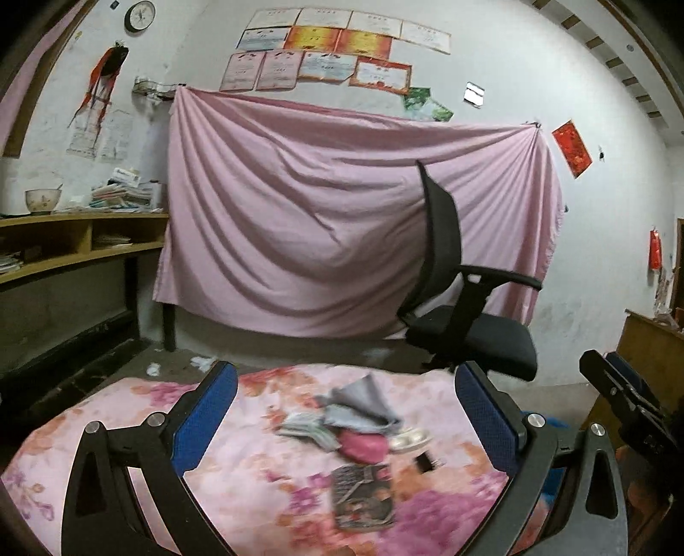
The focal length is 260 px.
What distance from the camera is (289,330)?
109.4 cm

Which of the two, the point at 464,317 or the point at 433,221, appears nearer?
the point at 464,317

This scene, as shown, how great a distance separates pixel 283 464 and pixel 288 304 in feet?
2.894

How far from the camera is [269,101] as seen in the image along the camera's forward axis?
0.901 m

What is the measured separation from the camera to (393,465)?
0.757 ft

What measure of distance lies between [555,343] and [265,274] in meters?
1.724

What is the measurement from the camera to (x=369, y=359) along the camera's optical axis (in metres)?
1.216

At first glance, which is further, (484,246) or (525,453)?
(484,246)

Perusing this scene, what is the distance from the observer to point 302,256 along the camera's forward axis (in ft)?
3.392

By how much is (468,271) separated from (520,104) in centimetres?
127.0

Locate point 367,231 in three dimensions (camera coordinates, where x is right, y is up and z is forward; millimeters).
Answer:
(99, 231, 1041)

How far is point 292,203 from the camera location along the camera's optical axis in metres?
1.009

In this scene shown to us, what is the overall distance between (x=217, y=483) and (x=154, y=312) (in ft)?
4.346

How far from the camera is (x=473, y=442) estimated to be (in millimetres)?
256

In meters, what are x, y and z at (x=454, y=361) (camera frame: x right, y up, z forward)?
(0.292, -0.192, 0.631)

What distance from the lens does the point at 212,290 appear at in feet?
3.349
